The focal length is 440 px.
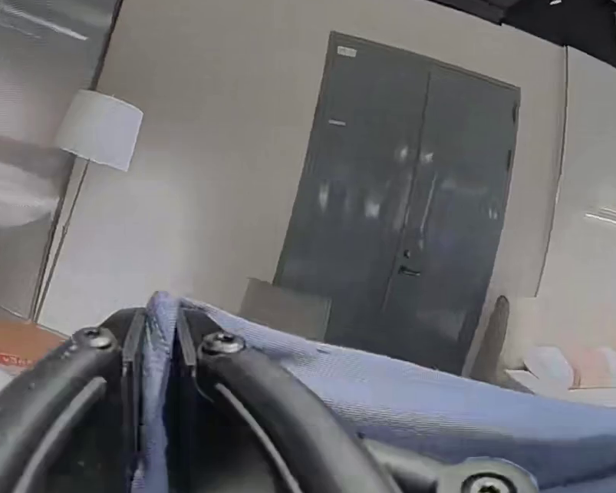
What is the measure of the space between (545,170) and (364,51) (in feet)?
5.182

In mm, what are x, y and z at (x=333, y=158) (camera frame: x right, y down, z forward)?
(161, -521, 2637)

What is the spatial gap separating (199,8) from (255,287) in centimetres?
179.7

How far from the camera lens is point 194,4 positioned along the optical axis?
2.391m

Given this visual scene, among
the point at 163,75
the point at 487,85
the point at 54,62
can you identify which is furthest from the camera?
the point at 487,85

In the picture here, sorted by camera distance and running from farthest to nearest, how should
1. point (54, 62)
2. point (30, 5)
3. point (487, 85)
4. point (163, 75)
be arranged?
point (487, 85)
point (163, 75)
point (54, 62)
point (30, 5)

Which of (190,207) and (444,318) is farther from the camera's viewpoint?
(444,318)

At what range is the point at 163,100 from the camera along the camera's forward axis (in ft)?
7.908

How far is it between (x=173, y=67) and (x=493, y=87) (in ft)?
7.134

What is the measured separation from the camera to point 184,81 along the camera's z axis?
242.5cm

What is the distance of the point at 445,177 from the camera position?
2.781 meters

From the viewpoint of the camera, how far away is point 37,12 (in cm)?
139.8

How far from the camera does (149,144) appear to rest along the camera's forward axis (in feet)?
7.930

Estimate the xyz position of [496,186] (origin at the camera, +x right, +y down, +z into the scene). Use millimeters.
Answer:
(1297, -326, 2857)

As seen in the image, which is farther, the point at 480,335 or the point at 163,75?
the point at 480,335

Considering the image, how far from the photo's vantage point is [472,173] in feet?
9.232

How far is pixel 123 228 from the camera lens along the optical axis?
243.0cm

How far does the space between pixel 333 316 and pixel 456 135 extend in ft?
4.514

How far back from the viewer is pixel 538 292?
299.5 centimetres

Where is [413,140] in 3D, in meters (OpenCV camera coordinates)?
(0.691, -0.633, 2.718)

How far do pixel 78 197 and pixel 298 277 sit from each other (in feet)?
4.671

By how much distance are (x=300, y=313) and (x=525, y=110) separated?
2.206 m

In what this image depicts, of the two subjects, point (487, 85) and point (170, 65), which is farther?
point (487, 85)
